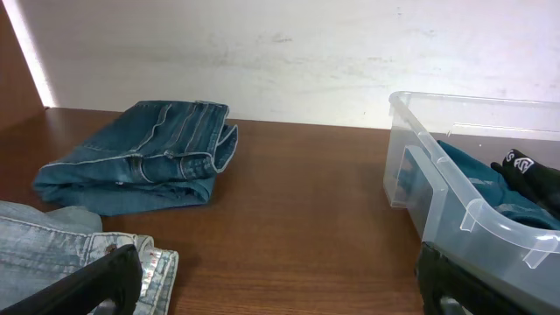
How far in the gripper's pointing direction does the container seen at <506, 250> lie beyond the fingertips? about 6.2 centimeters
The distance from the gripper fingertips to the blue garment seen at <144, 167> is what? about 30.2 centimeters
Would the hand remain short of the dark garment seen at <531, 178> following a 15 centimeters forward move along its axis? yes
